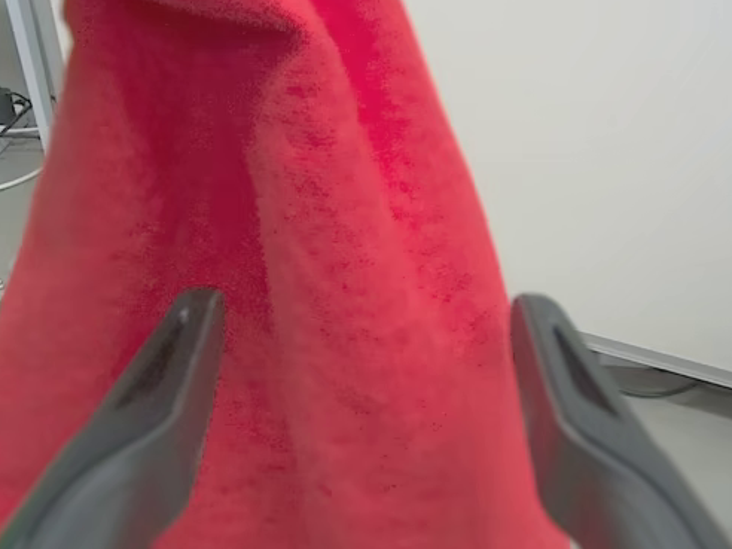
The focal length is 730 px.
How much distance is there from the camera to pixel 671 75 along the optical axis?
59.3cm

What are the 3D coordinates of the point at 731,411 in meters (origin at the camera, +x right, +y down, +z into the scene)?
(0.404, 0.152, 0.794)

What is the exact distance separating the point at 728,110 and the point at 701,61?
48 millimetres

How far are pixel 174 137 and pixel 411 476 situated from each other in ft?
0.199

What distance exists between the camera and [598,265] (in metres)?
0.721

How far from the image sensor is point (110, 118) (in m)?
0.092

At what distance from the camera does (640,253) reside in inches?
27.47

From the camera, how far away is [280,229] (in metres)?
0.094

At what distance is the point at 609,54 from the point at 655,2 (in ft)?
0.179

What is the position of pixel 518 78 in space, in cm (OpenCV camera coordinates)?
(13.6, -17.6, 64.7)

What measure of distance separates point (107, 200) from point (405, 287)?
0.042 meters

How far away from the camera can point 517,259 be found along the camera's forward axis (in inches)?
29.60

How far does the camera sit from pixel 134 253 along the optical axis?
0.344 ft

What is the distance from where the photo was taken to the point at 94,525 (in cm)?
6.9

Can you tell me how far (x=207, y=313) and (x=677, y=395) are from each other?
2.681 feet

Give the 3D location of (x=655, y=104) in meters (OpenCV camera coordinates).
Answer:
(0.246, -0.145, 0.613)

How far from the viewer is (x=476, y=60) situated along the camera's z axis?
653 millimetres
